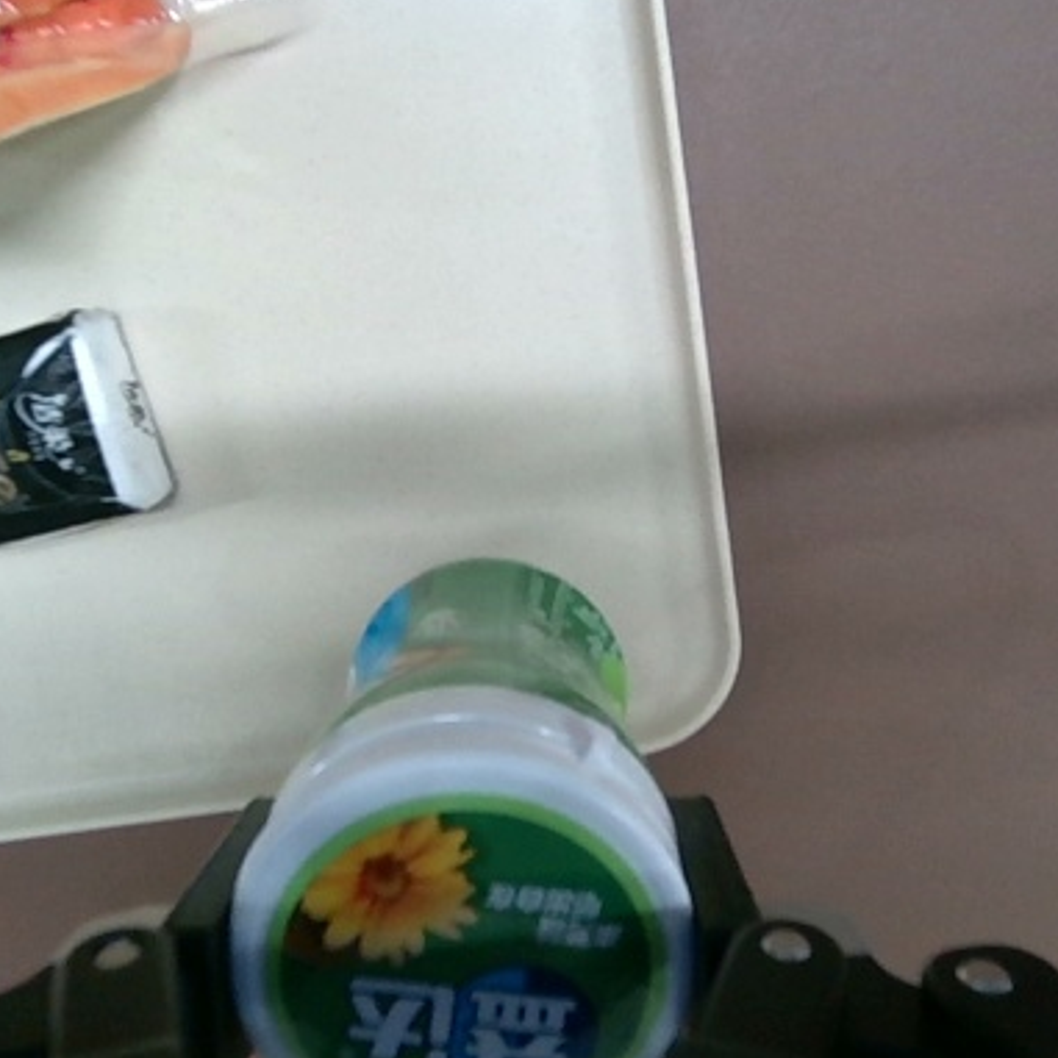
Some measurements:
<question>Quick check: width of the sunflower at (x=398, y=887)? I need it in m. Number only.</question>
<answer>0.017</answer>
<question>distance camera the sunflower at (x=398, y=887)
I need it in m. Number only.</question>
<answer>0.117</answer>
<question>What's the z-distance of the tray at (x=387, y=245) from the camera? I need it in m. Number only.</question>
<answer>0.289</answer>
